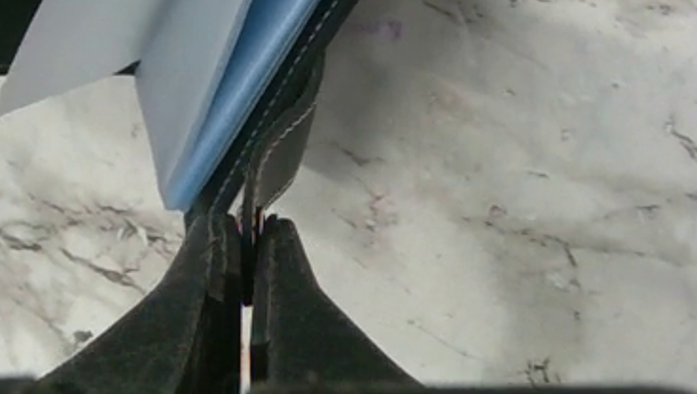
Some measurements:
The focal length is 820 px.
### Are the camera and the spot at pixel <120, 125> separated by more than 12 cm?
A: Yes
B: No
A

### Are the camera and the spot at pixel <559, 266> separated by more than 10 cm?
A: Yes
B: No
A

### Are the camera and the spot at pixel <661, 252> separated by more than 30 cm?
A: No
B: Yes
A

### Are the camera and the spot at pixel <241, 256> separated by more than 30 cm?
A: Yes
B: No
B

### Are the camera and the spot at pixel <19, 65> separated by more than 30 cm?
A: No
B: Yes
A

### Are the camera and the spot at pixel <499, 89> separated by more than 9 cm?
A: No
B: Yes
B

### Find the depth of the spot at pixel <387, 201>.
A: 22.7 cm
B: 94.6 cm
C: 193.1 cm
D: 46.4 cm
A

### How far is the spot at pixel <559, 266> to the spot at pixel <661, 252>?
2.4 cm.

